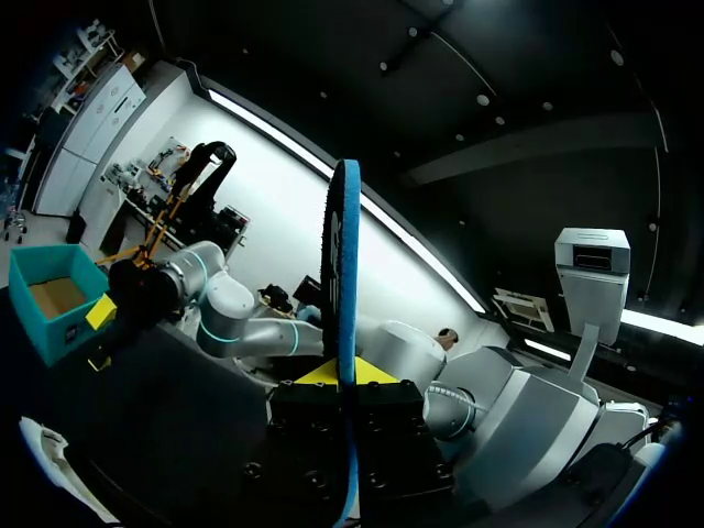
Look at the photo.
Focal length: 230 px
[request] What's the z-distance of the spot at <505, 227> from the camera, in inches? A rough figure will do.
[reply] approx. 106 in
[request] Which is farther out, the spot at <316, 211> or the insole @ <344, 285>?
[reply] the spot at <316, 211>
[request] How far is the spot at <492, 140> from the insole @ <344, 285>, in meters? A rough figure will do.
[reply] approx. 2.06 m
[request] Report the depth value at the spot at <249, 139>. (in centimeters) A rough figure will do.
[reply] approx. 268 cm
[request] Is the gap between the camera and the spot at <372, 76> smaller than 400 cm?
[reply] yes
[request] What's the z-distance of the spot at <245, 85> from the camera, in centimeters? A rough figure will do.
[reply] approx. 216 cm
